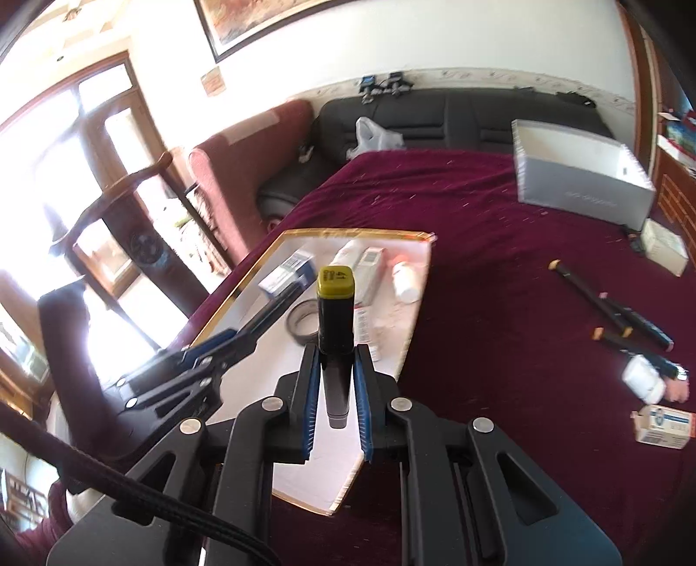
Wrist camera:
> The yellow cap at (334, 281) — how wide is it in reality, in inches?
approx. 0.5 in
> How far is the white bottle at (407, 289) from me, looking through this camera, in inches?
approx. 11.2 in
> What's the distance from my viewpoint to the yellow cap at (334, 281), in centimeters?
approx. 10.0 cm
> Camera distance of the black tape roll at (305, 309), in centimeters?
approx. 32.0 cm
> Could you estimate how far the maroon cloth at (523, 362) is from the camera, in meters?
approx. 0.208 m
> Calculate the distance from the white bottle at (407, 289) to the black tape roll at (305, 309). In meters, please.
approx. 0.121 m
